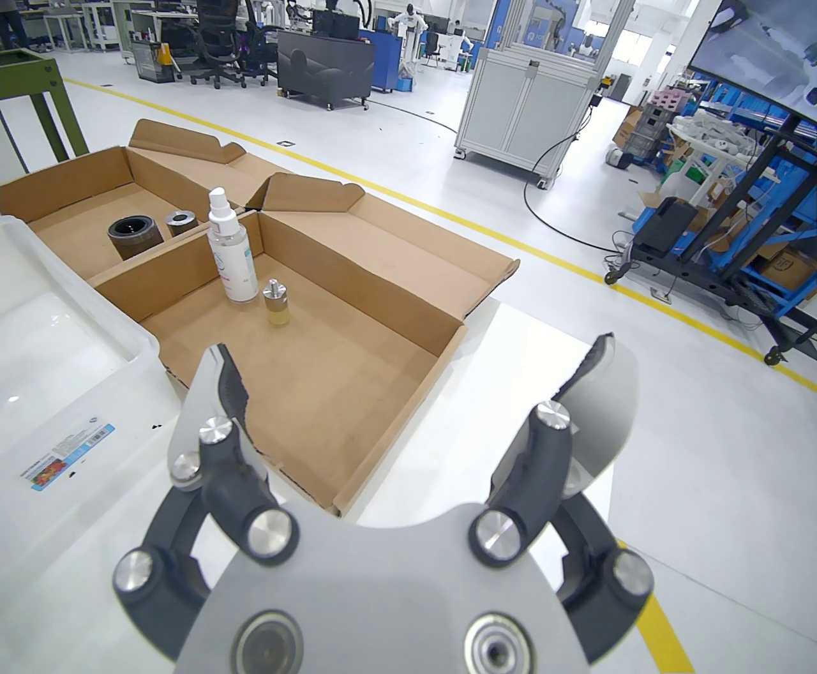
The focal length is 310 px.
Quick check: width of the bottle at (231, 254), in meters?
about 0.041 m

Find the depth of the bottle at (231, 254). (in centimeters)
about 33.6 cm

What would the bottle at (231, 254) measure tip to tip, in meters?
about 0.139 m

